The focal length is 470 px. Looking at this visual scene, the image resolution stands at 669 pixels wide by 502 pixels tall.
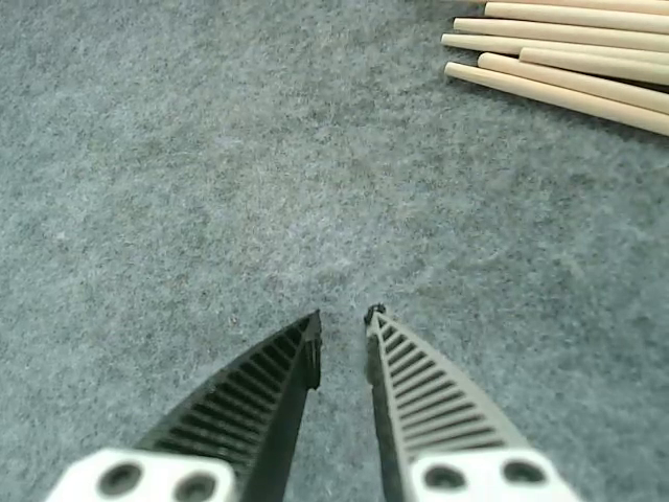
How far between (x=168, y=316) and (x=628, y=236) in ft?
0.535

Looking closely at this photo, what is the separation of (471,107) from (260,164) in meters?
0.085

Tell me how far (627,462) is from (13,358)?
23.3cm

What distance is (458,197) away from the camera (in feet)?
0.536

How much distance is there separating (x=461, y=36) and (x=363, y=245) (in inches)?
3.47

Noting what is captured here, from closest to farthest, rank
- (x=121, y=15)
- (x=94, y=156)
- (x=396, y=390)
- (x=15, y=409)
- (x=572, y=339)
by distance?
(x=396, y=390)
(x=572, y=339)
(x=15, y=409)
(x=94, y=156)
(x=121, y=15)

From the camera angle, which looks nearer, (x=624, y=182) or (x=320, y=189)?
(x=624, y=182)

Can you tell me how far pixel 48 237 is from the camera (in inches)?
8.72

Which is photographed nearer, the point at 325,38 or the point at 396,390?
the point at 396,390

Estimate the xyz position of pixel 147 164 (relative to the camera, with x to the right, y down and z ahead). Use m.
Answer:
(-0.085, -0.039, 0.215)

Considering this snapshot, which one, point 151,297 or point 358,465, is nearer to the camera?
point 358,465

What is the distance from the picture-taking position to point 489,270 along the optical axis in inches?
6.02

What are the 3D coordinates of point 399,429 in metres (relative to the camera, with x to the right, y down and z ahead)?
(0.012, 0.032, 0.086)

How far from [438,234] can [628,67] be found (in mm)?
81

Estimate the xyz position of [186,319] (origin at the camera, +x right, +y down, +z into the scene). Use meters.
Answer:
(-0.057, 0.027, 0.184)

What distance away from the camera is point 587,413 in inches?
5.22

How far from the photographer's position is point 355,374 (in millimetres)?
156

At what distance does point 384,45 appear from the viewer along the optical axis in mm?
192

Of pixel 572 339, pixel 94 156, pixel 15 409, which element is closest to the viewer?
pixel 572 339

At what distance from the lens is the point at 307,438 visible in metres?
0.155

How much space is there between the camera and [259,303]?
175 millimetres

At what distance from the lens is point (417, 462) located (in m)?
0.073

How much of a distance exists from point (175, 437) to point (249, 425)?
1.3cm
